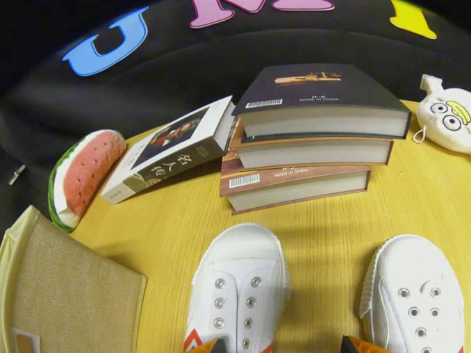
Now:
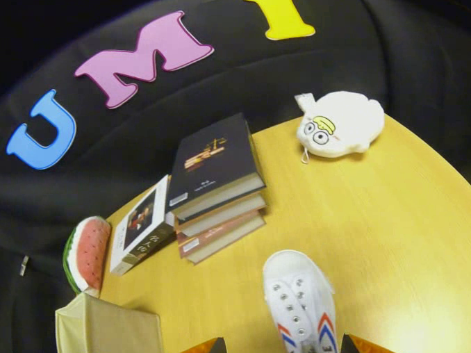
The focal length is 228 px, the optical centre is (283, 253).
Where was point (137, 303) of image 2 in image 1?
[119, 250]
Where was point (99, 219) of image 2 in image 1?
[117, 134]
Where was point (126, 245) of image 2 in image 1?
[138, 163]
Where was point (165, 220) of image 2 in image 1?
[214, 136]
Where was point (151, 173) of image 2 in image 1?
[198, 101]
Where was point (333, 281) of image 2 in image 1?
hidden
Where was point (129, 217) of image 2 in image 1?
[156, 134]
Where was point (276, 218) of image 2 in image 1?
[381, 189]
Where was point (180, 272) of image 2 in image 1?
[204, 219]
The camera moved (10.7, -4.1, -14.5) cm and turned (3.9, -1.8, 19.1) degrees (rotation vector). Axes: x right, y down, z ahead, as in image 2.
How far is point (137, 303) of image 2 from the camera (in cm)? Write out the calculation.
In image 1: (119, 250)
Lens distortion: too large to triangulate
Depth by eye ≈ 44.3 cm
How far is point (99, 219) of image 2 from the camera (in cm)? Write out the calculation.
In image 1: (117, 134)
Lens distortion: too large to triangulate
Depth by eye ≈ 57.9 cm
